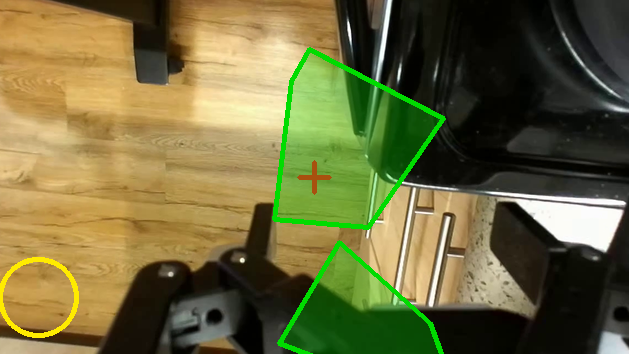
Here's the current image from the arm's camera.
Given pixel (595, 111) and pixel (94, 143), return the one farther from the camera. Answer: pixel (94, 143)
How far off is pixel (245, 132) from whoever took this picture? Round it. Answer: 112 cm
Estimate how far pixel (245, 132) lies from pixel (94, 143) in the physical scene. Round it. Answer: 43 cm
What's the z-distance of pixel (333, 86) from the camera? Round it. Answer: 108 cm
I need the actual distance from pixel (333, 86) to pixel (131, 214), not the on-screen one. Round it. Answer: 70 cm
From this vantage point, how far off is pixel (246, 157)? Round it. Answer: 114 cm
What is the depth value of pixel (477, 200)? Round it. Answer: 30 cm
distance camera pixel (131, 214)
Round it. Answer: 118 cm
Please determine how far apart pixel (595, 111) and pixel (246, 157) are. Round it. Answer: 99 cm
